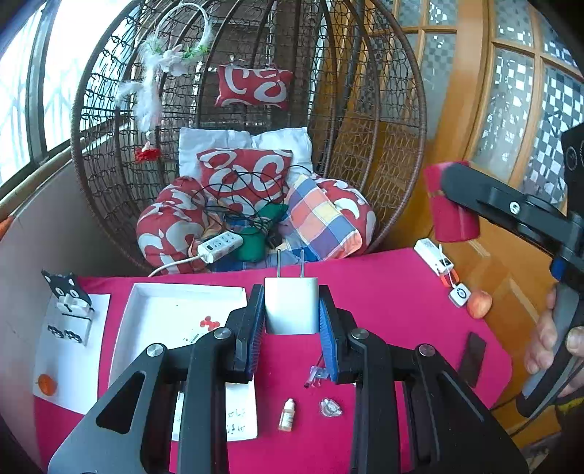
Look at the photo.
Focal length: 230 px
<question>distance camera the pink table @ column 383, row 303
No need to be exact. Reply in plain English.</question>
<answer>The pink table @ column 383, row 303 sits about 50 centimeters away.</answer>
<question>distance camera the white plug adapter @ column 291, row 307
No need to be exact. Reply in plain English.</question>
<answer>The white plug adapter @ column 291, row 307 sits about 10 centimeters away.</answer>
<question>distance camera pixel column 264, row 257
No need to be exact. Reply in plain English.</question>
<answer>Pixel column 264, row 257 sits about 62 centimeters away.</answer>
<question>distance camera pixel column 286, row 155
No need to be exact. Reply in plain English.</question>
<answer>Pixel column 286, row 155 sits about 86 centimeters away.</answer>
